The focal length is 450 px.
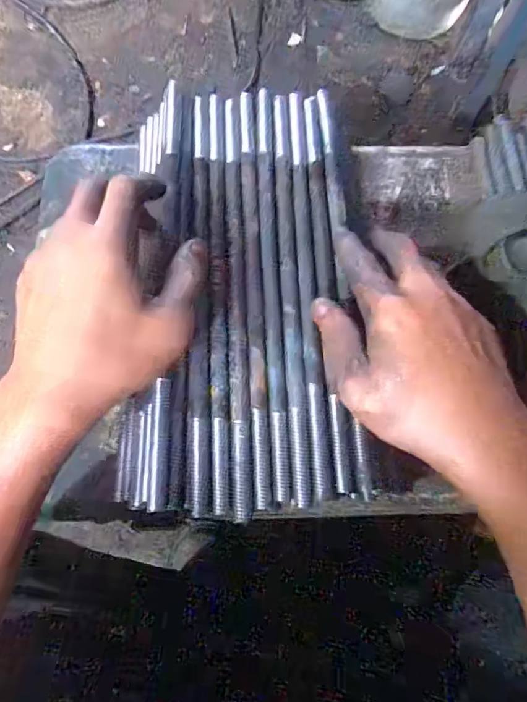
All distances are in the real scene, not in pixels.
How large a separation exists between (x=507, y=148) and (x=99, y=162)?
351 millimetres

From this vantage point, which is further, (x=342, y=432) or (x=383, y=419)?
(x=342, y=432)

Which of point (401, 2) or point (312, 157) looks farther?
point (401, 2)

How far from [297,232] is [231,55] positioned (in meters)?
0.80

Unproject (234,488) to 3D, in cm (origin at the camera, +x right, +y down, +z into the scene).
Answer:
(-1.8, 8.2, 26.8)

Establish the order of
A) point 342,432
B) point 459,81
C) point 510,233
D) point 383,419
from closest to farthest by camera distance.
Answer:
point 383,419 → point 342,432 → point 510,233 → point 459,81

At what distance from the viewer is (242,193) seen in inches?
12.91

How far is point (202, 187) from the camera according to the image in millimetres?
326

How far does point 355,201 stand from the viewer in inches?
15.35

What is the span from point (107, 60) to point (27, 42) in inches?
6.98

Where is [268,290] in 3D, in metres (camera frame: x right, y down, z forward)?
(0.004, -0.041, 0.305)

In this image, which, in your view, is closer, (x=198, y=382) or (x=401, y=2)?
(x=198, y=382)

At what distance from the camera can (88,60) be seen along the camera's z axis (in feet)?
2.93

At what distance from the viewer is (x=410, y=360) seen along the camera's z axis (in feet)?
0.76

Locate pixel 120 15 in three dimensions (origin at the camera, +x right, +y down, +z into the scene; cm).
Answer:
(-29.8, -70.2, 93.8)

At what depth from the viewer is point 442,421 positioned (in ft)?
0.73

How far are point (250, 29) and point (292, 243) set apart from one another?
2.807ft

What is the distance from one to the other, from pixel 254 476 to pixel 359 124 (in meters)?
0.91

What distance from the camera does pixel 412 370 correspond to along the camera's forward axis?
231mm

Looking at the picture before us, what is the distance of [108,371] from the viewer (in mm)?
229

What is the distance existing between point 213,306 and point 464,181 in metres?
0.26

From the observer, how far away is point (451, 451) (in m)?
0.22

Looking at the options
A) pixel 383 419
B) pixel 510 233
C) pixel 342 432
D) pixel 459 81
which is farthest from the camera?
pixel 459 81
